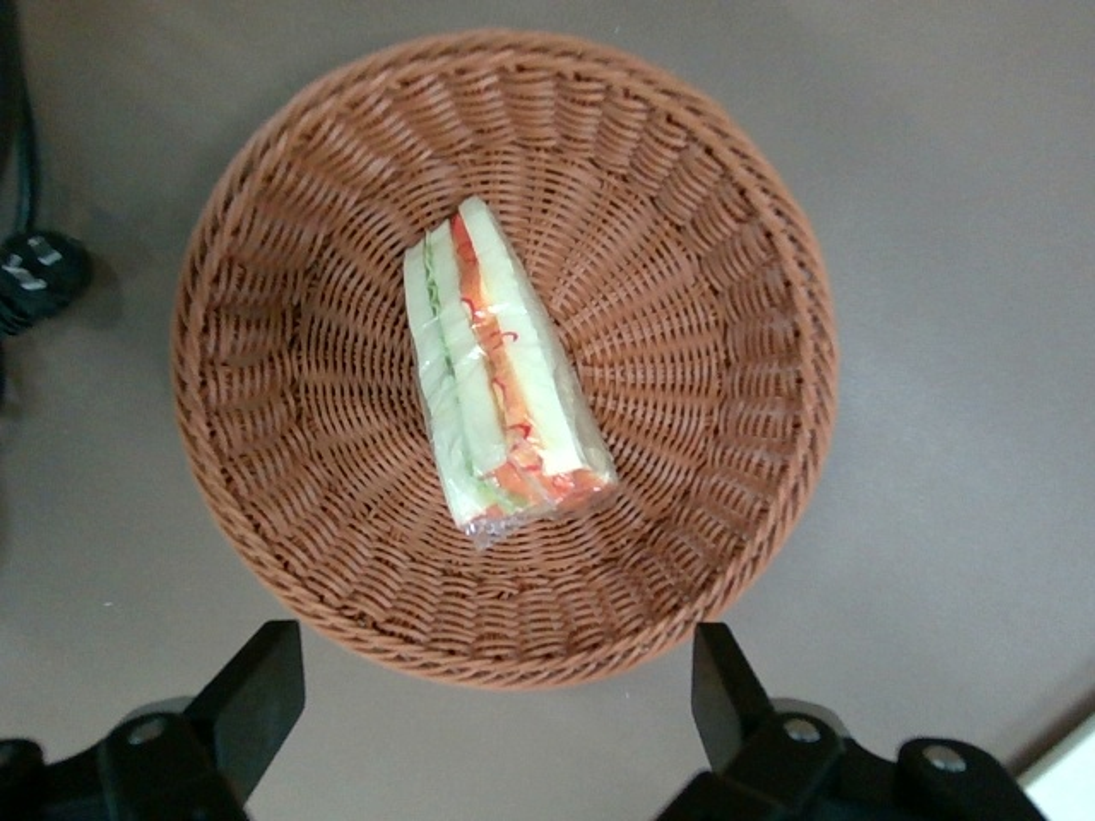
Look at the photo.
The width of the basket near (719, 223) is 11.4in.
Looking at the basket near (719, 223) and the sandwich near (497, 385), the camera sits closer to the sandwich.
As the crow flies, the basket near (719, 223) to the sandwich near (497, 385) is 5.3in.
